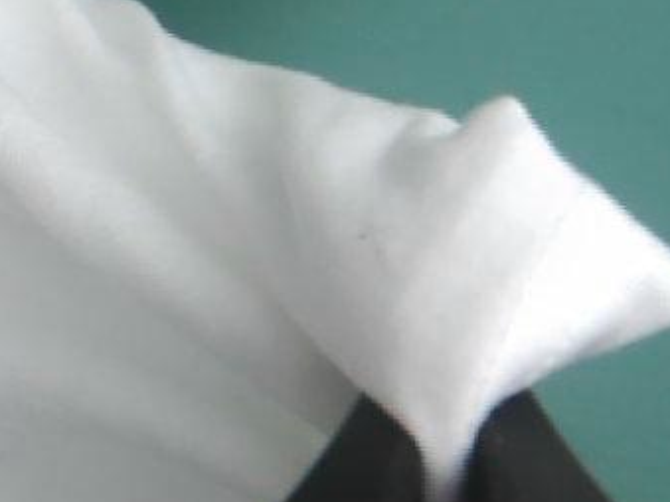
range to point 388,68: 12.6 inches
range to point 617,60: 12.9 inches
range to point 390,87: 12.6 inches
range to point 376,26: 12.7 inches
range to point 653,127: 12.8 inches
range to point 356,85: 12.6 inches
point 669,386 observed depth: 12.1 inches
